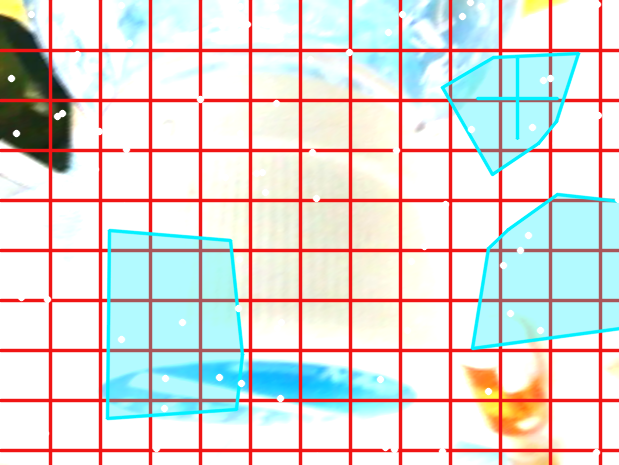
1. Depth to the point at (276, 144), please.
60 mm.
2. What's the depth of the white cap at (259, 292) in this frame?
56 mm.
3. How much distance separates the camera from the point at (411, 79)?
68 mm.
